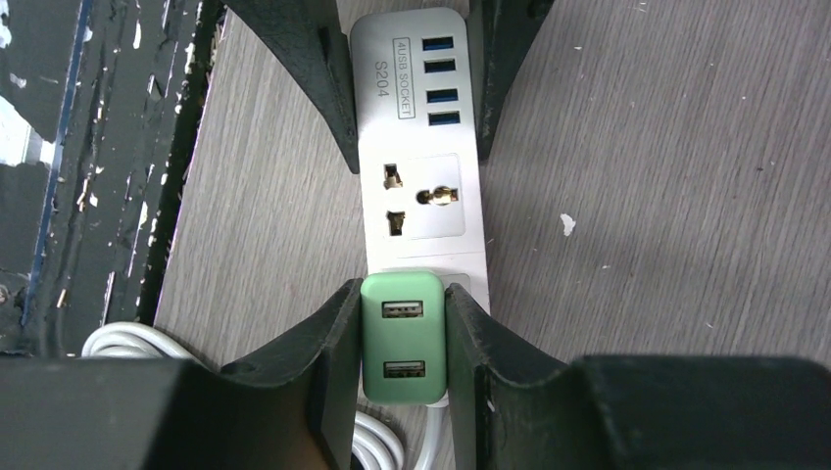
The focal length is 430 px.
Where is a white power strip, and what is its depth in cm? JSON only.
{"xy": [411, 64], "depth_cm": 17.3}
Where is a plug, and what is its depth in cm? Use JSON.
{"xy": [402, 296], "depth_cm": 12.7}
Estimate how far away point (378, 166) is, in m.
0.173
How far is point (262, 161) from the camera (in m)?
0.214
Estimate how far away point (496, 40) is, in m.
0.134
